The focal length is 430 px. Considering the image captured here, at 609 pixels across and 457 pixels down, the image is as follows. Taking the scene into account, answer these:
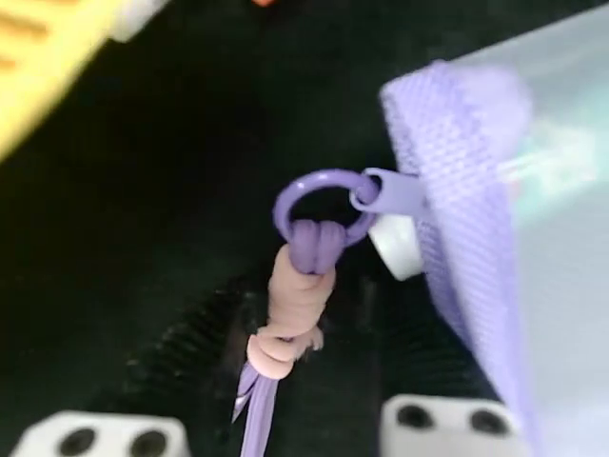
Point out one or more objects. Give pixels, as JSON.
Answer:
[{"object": "pink-and-purple knotted cord", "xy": [295, 296]}]

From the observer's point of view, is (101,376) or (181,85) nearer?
(181,85)

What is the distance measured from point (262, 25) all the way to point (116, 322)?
0.098 metres

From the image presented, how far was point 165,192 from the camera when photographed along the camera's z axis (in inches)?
4.58

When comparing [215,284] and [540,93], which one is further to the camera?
[215,284]

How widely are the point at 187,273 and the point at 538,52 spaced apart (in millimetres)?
105

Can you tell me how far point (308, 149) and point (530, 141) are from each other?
5.0cm

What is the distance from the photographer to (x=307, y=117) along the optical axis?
0.104 metres

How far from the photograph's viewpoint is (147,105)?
107 mm

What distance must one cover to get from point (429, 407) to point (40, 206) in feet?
0.366

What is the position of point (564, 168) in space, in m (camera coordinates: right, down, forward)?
(0.059, -0.013, 0.096)

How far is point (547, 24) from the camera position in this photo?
0.093 meters

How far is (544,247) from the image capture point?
0.111m

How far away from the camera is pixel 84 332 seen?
5.47 inches

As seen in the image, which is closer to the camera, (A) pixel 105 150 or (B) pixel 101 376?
(A) pixel 105 150

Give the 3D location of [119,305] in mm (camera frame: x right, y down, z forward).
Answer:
(-55, 25, 133)

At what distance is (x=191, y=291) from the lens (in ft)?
0.426

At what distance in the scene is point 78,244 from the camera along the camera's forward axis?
12.5cm
